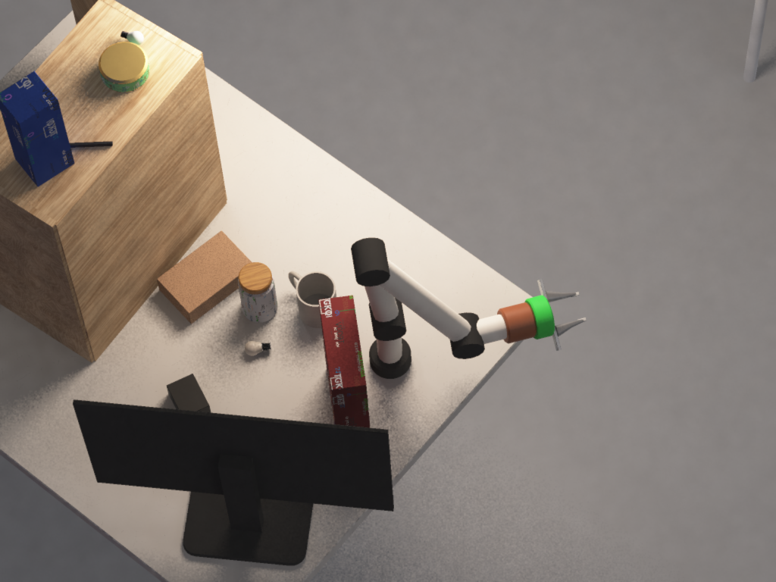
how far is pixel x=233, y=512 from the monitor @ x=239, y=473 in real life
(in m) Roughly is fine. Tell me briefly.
That's roughly 0.2m.
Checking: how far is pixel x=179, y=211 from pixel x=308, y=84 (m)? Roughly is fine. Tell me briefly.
approx 1.4m
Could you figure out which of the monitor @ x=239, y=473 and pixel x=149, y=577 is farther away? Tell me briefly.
That's pixel x=149, y=577.
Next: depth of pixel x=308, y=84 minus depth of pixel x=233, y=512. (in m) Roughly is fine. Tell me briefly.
Approximately 1.6m.
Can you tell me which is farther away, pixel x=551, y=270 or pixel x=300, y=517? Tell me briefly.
Pixel x=551, y=270 is the farther one.
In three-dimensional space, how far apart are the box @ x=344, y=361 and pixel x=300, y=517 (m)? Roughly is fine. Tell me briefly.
approx 0.3m
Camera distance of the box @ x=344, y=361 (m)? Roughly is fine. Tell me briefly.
About 4.7m from the camera.
